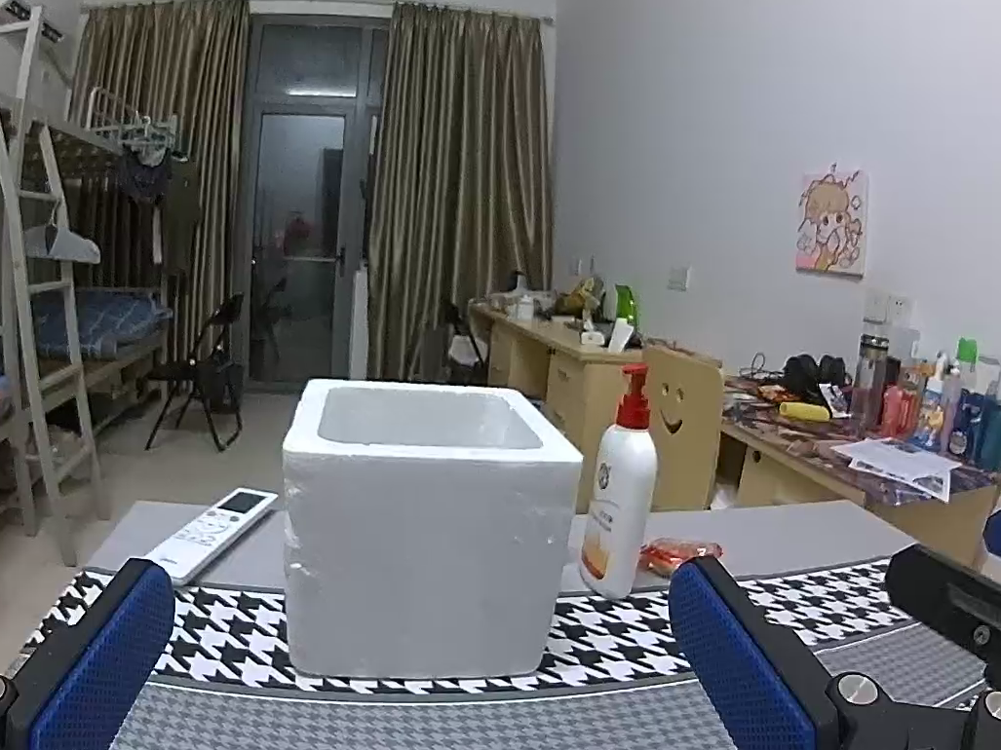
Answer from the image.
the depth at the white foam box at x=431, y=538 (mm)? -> 341
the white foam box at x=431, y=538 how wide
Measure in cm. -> 17
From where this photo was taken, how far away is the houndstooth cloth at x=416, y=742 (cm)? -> 31
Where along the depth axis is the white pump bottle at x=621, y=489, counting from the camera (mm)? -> 461
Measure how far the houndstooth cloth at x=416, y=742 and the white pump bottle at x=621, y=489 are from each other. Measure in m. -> 0.26
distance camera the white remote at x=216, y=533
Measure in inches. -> 20
